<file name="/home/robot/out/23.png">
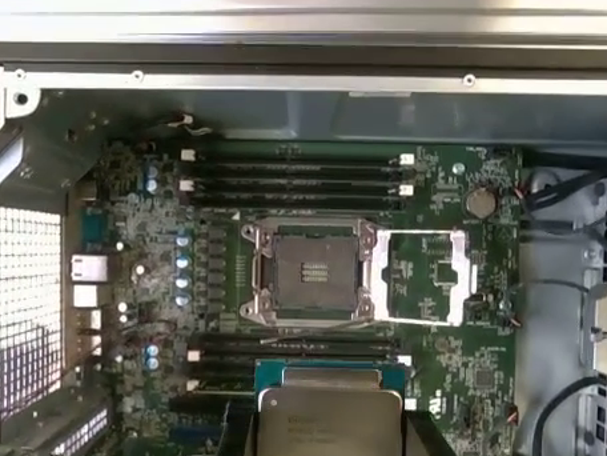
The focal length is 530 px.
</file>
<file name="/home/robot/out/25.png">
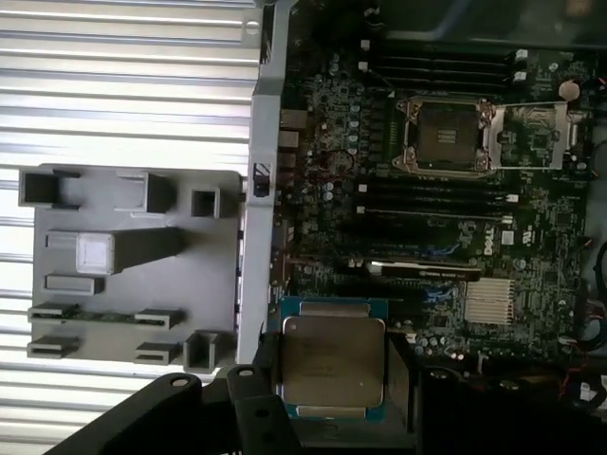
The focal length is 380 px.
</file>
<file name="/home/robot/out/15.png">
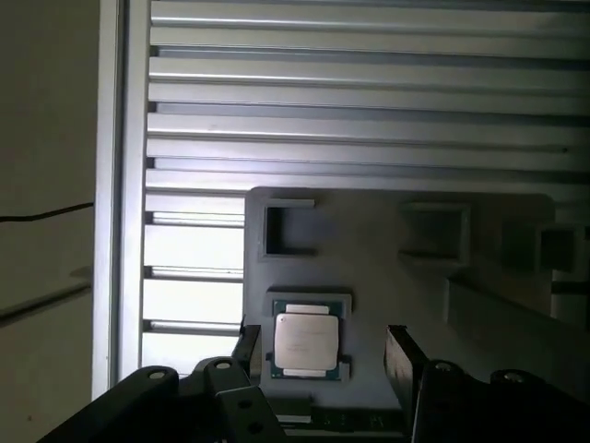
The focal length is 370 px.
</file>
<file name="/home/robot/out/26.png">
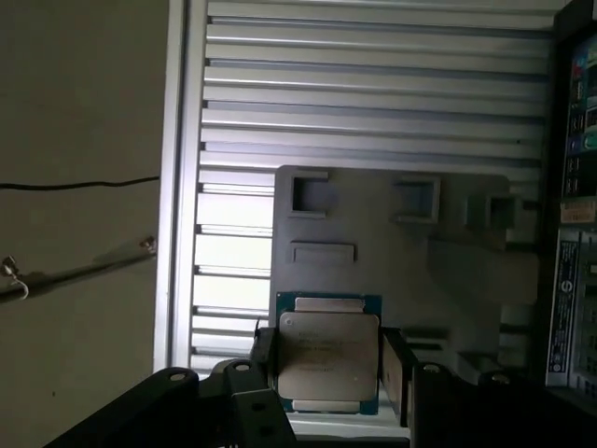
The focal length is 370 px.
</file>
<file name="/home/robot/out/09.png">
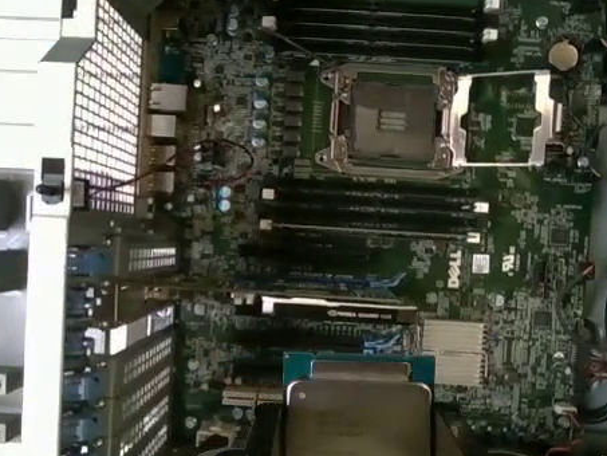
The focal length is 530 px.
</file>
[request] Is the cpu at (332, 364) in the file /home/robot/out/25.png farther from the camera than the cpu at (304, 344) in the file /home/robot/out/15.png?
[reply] nope
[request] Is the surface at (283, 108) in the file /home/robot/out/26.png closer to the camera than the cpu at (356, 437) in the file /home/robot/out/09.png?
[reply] nope
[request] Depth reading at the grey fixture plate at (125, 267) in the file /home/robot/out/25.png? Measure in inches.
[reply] 10.8 inches
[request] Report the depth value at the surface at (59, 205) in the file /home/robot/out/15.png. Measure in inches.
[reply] 42.9 inches
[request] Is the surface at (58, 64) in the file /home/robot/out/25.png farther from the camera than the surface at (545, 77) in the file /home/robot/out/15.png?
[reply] yep
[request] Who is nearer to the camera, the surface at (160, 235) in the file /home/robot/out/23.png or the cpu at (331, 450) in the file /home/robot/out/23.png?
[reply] the cpu at (331, 450) in the file /home/robot/out/23.png
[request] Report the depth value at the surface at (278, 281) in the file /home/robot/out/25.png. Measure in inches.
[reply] 10.5 inches
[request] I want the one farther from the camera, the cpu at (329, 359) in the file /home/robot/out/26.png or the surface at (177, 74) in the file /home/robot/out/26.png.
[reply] the surface at (177, 74) in the file /home/robot/out/26.png
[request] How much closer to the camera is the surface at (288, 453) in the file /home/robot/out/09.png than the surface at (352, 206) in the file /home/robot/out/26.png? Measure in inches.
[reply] 7.4 inches
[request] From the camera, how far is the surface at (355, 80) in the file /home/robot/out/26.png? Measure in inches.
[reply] 13.6 inches
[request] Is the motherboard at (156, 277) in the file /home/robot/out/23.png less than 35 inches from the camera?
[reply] yep
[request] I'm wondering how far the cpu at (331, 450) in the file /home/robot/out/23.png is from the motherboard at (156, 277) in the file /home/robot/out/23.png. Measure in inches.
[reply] 9.6 inches
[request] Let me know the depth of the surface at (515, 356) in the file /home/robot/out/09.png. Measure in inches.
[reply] 14.4 inches
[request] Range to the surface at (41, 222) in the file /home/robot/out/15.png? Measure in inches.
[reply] 43.0 inches
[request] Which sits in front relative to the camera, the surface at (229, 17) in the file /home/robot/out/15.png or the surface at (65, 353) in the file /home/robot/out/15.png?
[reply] the surface at (229, 17) in the file /home/robot/out/15.png
